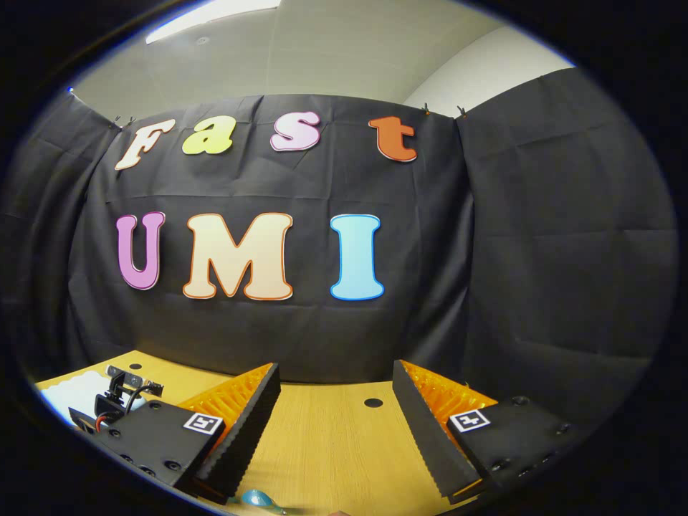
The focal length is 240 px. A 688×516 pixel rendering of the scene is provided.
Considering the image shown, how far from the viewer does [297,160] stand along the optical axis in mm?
760

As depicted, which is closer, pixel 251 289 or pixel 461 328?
pixel 251 289

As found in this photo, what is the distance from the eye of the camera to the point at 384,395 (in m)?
0.637

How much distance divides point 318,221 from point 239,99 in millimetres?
815

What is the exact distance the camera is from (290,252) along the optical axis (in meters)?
0.716

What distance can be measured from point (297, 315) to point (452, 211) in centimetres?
71.9

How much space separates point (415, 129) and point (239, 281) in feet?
3.310

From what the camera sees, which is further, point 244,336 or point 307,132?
point 307,132

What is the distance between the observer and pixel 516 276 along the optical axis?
0.620m

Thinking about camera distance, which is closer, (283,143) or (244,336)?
(244,336)

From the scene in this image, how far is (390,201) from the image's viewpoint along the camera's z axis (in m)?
0.787

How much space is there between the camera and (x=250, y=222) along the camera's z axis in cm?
69.5

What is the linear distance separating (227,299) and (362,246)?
0.484 metres

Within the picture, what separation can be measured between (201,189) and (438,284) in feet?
3.104

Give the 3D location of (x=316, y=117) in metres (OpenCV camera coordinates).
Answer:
(-0.109, -0.665, 0.791)

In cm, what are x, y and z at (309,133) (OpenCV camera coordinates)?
(-13.0, -55.7, 77.8)

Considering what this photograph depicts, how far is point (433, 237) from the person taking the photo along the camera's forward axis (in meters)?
0.785

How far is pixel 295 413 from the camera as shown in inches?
19.91

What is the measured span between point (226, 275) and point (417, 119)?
110.3 centimetres

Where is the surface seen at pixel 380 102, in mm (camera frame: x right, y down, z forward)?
(181, -834, 846)

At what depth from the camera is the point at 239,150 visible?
0.724m
